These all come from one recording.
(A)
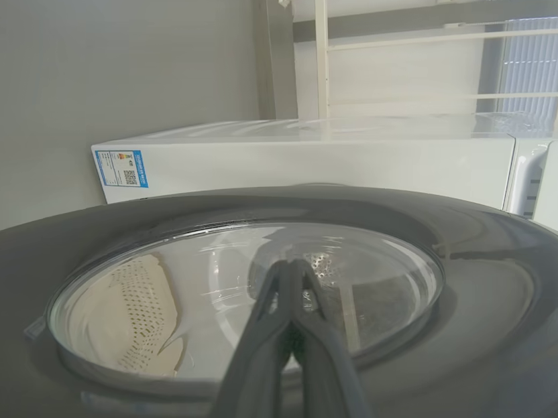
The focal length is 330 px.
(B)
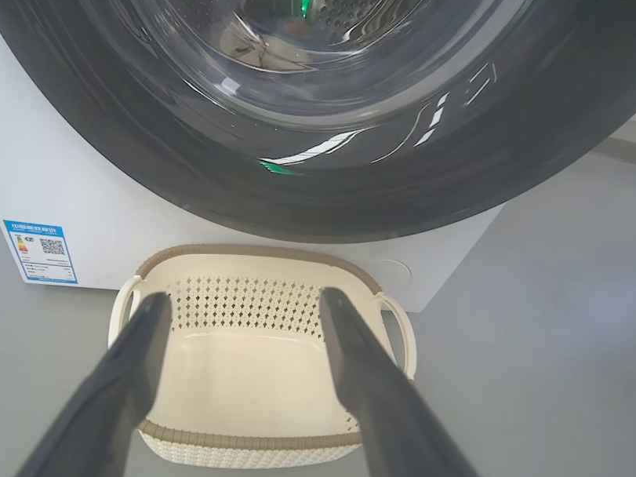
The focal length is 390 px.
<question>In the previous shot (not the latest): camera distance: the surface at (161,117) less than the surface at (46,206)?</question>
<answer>No.</answer>
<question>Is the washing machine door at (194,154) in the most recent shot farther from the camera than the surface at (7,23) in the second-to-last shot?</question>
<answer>No.</answer>
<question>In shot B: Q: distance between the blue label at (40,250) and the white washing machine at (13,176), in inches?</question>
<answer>4.2 in.</answer>
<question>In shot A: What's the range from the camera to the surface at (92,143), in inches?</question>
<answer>23.3 in.</answer>
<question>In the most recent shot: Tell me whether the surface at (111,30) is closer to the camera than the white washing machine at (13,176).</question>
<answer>Yes.</answer>
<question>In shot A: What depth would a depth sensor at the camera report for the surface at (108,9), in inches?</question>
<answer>23.6 in.</answer>
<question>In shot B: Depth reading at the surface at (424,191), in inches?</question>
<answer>14.4 in.</answer>
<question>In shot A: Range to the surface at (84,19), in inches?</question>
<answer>22.1 in.</answer>
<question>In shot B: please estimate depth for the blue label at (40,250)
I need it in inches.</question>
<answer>16.0 in.</answer>
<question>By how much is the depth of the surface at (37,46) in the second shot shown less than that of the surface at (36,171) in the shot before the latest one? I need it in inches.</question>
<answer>10.6 in.</answer>
